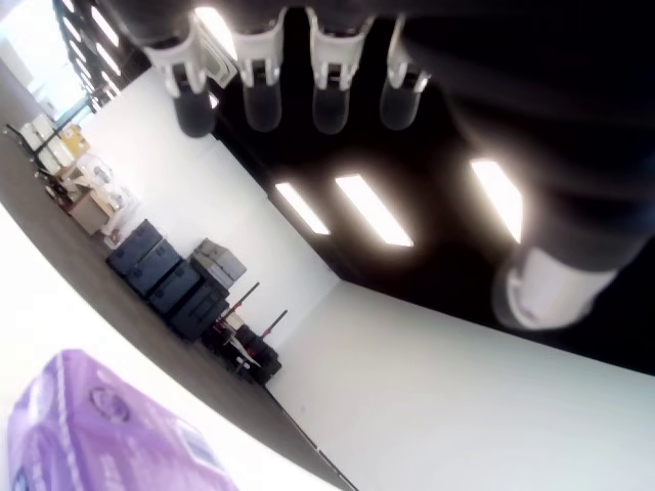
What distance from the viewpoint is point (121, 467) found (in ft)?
0.335

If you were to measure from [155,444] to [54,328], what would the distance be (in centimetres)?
24.7

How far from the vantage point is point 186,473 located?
13.3 cm

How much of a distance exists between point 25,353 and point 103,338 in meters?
0.210

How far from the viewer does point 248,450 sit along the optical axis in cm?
49.9

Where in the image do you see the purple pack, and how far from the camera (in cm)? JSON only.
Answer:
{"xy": [93, 431], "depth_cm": 11.1}

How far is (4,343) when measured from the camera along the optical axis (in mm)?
200

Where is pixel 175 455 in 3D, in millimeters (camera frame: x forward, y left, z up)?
(140, 57, -80)

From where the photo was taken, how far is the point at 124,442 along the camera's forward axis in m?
0.119

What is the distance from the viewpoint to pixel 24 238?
16.00 inches

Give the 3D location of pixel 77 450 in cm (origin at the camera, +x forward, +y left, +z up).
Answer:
(9.8, 7.5, -6.1)

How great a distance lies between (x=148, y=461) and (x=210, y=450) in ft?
0.225

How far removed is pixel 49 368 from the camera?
0.141 m

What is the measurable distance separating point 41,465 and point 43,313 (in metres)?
0.266

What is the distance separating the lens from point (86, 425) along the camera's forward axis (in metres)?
0.112
